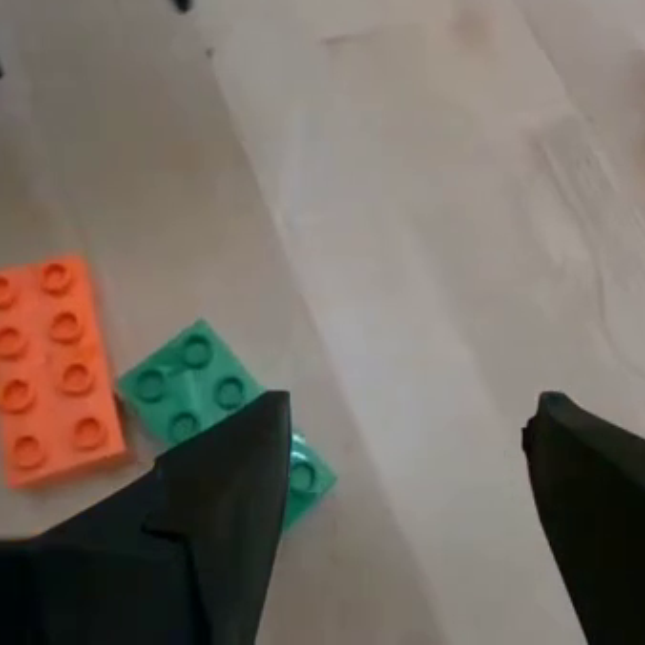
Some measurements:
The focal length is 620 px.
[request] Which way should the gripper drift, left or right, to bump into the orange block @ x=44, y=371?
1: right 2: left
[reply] 2
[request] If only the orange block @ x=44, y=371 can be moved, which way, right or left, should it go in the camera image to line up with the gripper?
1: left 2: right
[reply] 2
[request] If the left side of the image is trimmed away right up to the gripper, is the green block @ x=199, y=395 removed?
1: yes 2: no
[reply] 1
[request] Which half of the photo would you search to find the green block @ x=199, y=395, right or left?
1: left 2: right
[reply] 1
